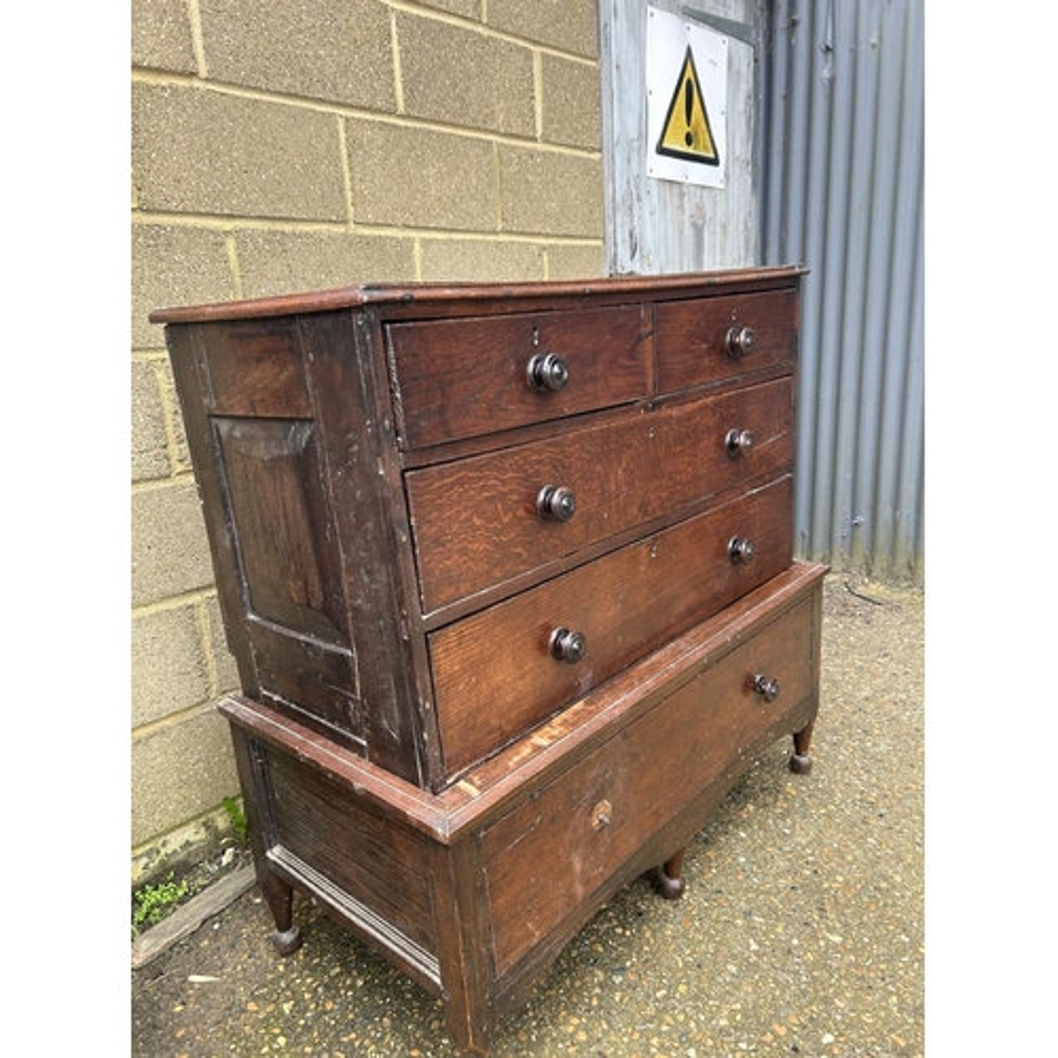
Of the wooden chest lower section at pixel x=532, y=807 and the wooden leg at pixel x=280, y=913, the one in front from the camera's view is the wooden chest lower section.
The vector from the wooden leg at pixel x=280, y=913 to the wooden chest upper section at pixel x=483, y=489 has a length of 97 cm.
The straight-line distance between the wooden chest lower section at pixel x=532, y=807 and the drawer front at pixel x=597, y=477 is 56 cm.
